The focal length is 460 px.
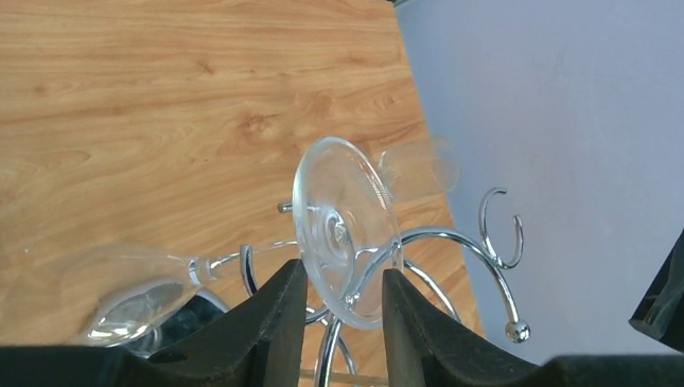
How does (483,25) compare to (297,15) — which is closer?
(297,15)

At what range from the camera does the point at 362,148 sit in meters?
0.60

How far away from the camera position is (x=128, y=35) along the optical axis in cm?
38.2

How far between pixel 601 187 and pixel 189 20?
60.9 cm

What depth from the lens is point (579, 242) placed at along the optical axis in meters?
0.72

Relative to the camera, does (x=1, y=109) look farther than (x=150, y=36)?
No

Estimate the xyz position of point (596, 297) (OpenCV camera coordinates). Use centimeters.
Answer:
(41.1, 16.8, 72.6)

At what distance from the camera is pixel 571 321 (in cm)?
75.9

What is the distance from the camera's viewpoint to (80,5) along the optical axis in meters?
0.36

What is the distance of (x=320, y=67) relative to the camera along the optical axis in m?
0.57

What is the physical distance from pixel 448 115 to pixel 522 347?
1.453 ft

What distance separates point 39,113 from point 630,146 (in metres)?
0.70

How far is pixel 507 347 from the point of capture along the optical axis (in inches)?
32.16

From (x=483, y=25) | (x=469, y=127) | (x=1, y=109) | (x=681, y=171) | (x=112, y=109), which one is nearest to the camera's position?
(x=1, y=109)

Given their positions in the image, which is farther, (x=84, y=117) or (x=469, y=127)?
(x=469, y=127)

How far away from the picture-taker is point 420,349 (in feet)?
0.26

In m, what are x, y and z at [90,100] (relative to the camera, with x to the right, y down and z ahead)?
(-0.191, -0.071, 0.349)

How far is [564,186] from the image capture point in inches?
28.10

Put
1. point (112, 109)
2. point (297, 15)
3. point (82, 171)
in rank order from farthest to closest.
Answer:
1. point (297, 15)
2. point (112, 109)
3. point (82, 171)

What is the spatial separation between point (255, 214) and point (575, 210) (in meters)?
0.52

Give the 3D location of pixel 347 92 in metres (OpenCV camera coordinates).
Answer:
(0.007, -0.130, 0.601)

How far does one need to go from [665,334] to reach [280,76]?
42.3cm

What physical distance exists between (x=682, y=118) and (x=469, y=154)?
30.2 cm
